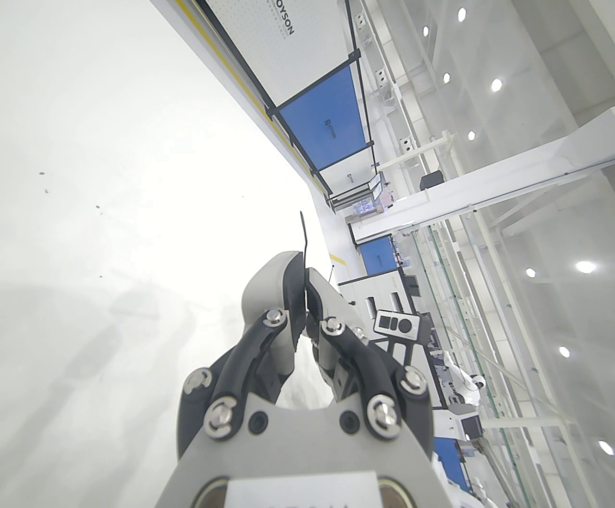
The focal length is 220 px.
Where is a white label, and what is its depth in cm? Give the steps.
Position in the image: (344, 489)
Edge pixels: (227, 489), (378, 489)
Size in pixels = 378 - 227 = 151 px
Actual size ~ 3.5 cm
Distance = focal length * actual size / size in pixels = 220 * 3.5 / 151 = 5.1 cm
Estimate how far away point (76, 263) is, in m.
0.135
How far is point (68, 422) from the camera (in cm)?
11.1
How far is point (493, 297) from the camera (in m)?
3.736
